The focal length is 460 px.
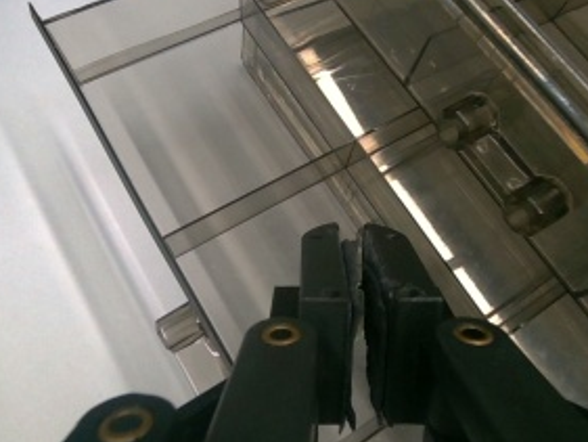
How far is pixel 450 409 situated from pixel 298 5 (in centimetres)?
14.2

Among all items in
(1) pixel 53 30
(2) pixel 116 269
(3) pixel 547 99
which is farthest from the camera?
(2) pixel 116 269

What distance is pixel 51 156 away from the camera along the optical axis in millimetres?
182

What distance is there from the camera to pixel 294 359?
0.211ft

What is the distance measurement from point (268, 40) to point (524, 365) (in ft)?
0.52

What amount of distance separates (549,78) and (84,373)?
6.15 inches

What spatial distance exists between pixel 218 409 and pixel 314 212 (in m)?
0.14

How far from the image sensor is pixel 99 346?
155mm

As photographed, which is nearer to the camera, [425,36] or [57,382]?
[425,36]

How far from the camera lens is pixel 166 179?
0.18m

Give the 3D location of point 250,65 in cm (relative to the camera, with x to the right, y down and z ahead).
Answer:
(-1.9, -7.0, 20.7)

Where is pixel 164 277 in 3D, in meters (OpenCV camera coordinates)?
(-0.047, 0.021, 0.167)

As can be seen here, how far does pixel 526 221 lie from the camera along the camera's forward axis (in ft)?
0.32

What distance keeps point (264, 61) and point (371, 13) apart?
2.95 inches

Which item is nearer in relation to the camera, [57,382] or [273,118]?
[57,382]

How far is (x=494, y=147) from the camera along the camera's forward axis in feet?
0.34

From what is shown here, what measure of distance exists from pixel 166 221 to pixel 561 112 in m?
0.14

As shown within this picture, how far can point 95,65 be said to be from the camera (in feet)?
0.66

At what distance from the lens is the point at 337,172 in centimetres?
17.6

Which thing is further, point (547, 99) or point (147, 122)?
point (147, 122)

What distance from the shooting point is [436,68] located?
0.375 ft

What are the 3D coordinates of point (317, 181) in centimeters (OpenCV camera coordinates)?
(1.0, -1.7, 19.2)

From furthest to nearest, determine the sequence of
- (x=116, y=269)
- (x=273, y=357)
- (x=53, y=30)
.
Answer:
1. (x=116, y=269)
2. (x=53, y=30)
3. (x=273, y=357)
